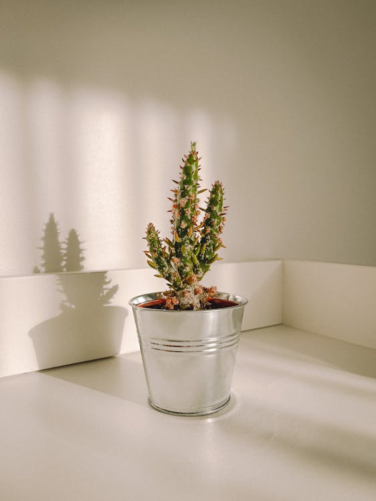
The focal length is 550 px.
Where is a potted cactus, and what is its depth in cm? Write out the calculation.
Position in the image: (188, 304)
Endpoints: (188, 413), (192, 142)
Apparent size = √((192 - 188)² + (413 - 142)²) = 271 px
Real size ≈ 26.6 cm
Depth = focal length · real size / apparent size = 550 · 26.6 / 271 = 54.0 cm
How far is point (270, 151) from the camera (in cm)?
91.7
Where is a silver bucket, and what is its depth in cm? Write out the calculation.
Position in the image: (189, 354)
Endpoints: (188, 311), (190, 414)
Apparent size = √((190 - 188)² + (414 - 311)²) = 103 px
Real size ≈ 9.9 cm
Depth = focal length · real size / apparent size = 550 · 9.9 / 103 = 52.9 cm
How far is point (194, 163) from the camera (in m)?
0.55
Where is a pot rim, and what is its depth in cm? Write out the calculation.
Position in the image: (160, 295)
Endpoints: (128, 303), (247, 302)
Apparent size = √((247 - 128)² + (303 - 302)²) = 119 px
Real size ≈ 12.7 cm
Depth = focal length · real size / apparent size = 550 · 12.7 / 119 = 58.7 cm
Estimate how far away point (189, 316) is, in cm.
52.1
